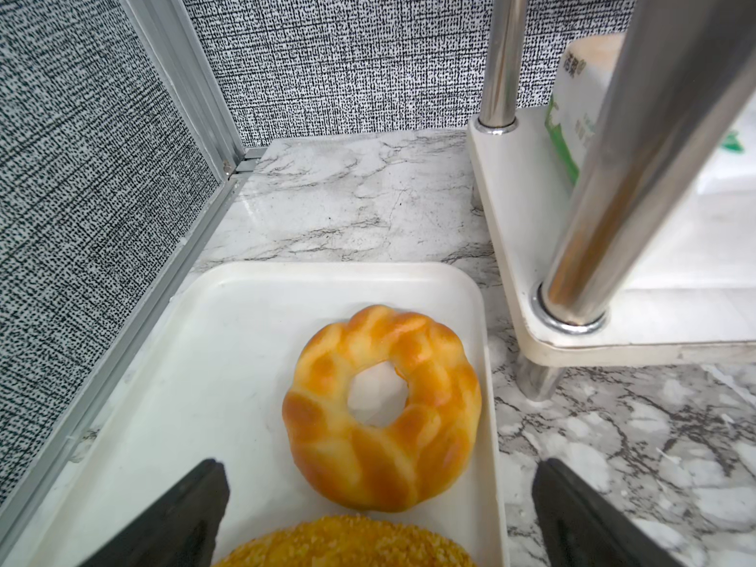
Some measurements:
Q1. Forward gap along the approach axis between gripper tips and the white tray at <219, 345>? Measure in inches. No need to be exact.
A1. 5 in

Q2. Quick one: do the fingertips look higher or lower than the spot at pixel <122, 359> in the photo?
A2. lower

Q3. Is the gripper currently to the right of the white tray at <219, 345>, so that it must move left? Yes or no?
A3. yes

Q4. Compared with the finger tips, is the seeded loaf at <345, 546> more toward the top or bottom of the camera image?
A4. bottom

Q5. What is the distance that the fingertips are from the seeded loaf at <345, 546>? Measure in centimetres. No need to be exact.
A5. 5 cm

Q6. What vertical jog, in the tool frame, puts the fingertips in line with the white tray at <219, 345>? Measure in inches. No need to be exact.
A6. down 2 in

